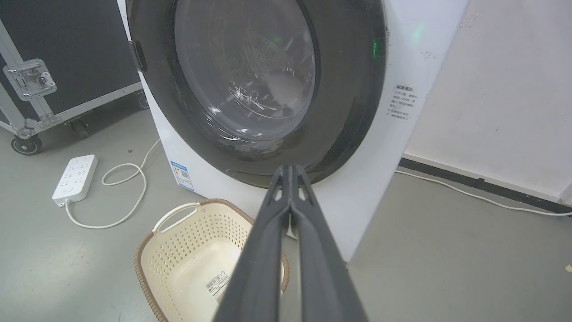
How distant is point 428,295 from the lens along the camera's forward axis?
53.5 cm

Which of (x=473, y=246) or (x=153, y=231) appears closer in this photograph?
(x=153, y=231)

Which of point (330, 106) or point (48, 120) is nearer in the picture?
point (330, 106)

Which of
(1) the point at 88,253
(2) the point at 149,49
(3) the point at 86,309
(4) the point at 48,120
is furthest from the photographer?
(4) the point at 48,120

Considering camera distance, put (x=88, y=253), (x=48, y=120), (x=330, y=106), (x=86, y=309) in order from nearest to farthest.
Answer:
1. (x=330, y=106)
2. (x=86, y=309)
3. (x=88, y=253)
4. (x=48, y=120)

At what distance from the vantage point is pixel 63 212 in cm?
69.0

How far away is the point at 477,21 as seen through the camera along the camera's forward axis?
23.10 inches

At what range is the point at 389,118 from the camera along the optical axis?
1.046 feet

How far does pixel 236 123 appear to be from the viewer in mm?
485

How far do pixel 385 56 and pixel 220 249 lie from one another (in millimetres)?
597

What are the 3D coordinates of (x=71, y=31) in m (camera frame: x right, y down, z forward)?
(-0.825, -0.496, 0.799)

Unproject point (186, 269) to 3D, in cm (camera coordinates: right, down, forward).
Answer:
(-25.3, 28.8, 56.1)

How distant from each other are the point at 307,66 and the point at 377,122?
0.140 meters

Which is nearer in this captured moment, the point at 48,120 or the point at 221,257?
the point at 221,257

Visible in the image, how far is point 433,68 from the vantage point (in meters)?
0.262

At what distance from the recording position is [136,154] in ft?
3.096

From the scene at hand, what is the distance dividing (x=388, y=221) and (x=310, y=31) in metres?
0.647

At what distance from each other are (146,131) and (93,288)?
76.9 centimetres

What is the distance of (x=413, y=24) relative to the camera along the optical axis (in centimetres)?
24.9

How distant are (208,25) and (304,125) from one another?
10.42 inches

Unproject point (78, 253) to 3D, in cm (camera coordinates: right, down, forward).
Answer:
(-57.4, 26.6, 58.4)

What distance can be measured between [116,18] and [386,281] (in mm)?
1434

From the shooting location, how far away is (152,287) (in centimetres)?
41.1
